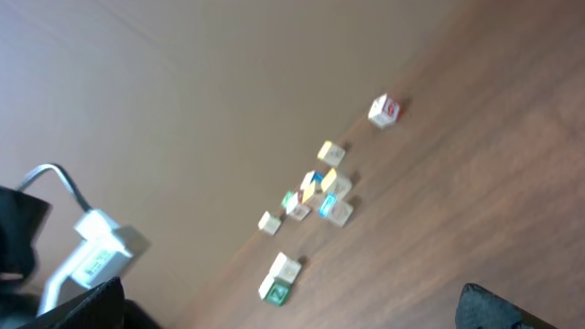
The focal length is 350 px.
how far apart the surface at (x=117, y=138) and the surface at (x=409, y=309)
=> 60.3 centimeters
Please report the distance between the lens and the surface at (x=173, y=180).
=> 71.5 centimeters
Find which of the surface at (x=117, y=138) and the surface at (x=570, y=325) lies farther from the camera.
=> The surface at (x=117, y=138)
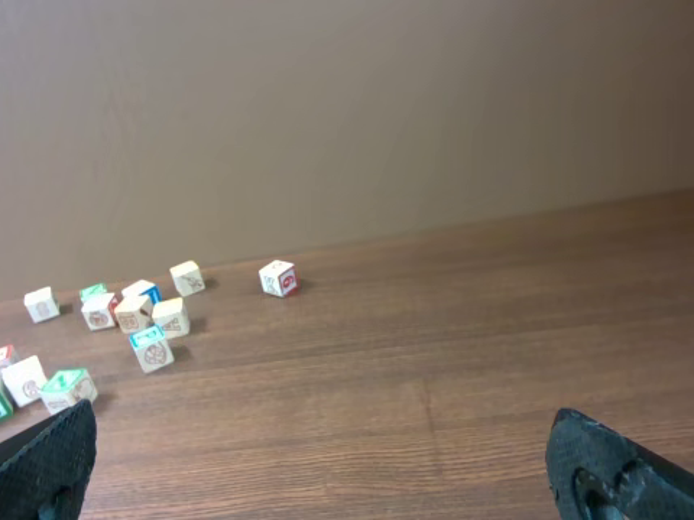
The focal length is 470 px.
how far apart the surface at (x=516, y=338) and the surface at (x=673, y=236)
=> 26.1 centimeters
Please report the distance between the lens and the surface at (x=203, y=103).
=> 54.6 centimeters
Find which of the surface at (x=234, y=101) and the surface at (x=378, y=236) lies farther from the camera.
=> The surface at (x=378, y=236)
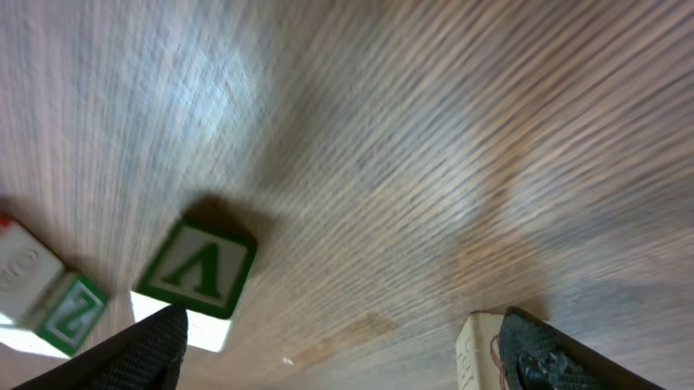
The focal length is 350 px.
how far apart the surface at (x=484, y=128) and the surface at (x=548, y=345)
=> 4.8 centimeters
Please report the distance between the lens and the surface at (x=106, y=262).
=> 15.2 centimeters
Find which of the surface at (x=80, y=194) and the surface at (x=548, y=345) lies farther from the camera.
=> The surface at (x=80, y=194)
